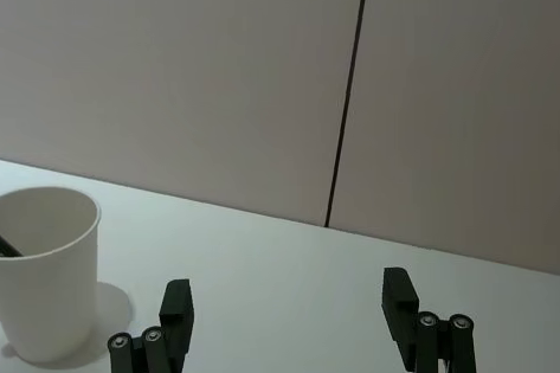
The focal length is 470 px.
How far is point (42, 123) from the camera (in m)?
0.556
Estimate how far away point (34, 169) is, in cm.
56.9
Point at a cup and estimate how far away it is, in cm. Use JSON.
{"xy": [33, 276], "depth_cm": 29.7}
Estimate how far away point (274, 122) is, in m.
0.484
